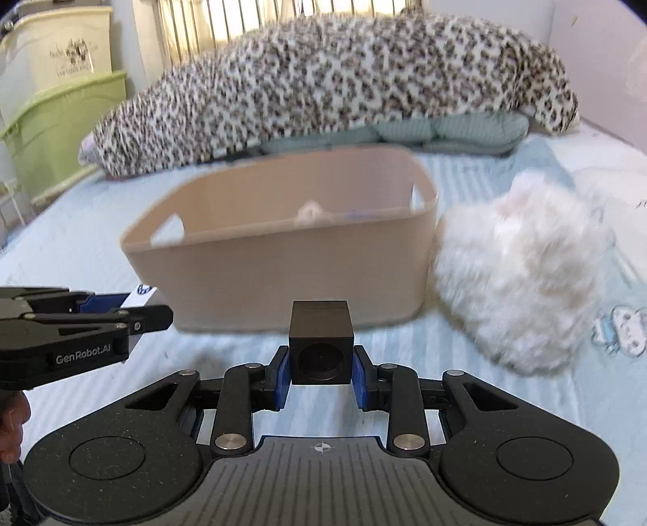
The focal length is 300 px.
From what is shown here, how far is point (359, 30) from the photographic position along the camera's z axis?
51.8cm

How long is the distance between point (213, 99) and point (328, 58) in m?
0.31

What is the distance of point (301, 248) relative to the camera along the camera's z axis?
0.692ft

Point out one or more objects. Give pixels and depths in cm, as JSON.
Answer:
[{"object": "leopard-print blanket", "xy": [323, 89], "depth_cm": 57.3}, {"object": "fluffy white cushion", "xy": [521, 283], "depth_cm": 18.9}, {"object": "basket", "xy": [291, 275], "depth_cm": 22.9}, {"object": "small black box", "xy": [321, 342], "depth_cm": 11.9}]

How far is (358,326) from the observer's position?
0.926ft

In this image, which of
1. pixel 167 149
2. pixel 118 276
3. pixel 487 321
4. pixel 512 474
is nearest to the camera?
pixel 512 474

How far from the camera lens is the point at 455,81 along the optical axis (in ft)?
1.62

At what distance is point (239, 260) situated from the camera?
8.69 inches

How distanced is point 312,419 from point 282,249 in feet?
0.43

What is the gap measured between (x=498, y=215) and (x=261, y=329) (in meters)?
0.25

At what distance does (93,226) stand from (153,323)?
61.8 cm

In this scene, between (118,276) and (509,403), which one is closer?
(509,403)

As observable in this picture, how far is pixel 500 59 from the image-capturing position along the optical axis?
16.90 inches

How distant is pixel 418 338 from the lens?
0.854ft

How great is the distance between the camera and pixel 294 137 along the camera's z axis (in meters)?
0.68

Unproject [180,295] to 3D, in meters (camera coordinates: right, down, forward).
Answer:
(-0.130, 0.010, 0.256)

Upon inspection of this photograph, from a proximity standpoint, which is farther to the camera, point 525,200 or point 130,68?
point 130,68

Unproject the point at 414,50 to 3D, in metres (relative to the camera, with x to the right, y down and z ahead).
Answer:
(0.198, -0.504, 0.485)
